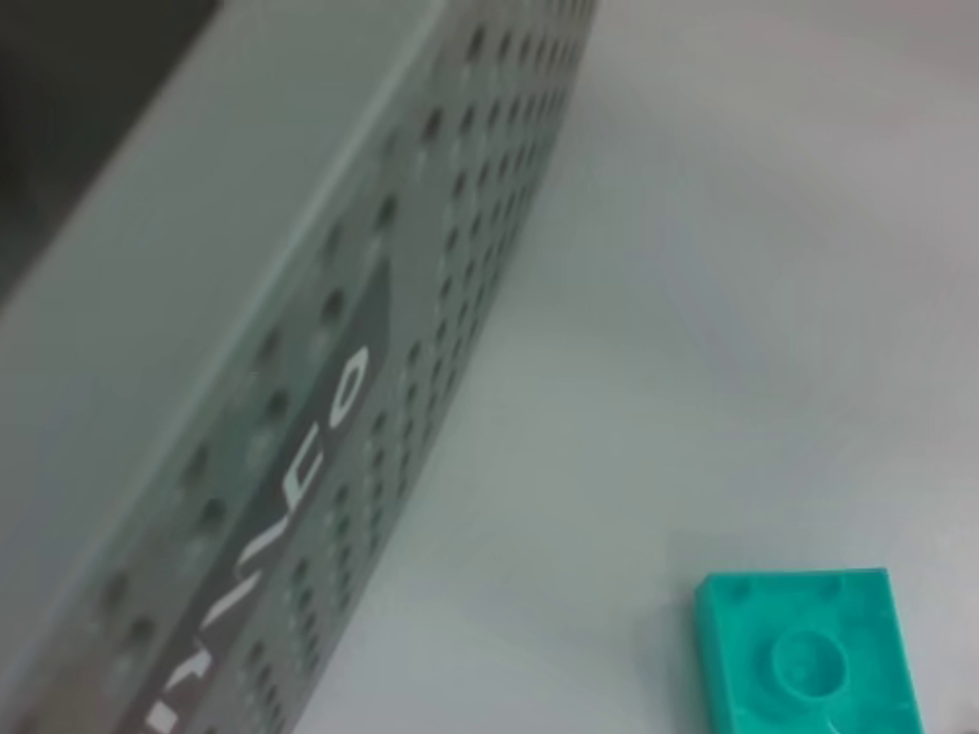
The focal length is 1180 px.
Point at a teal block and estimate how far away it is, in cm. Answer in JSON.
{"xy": [800, 647], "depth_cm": 20.4}
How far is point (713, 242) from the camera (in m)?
0.241
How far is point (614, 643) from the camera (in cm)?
21.0
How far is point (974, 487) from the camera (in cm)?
22.5
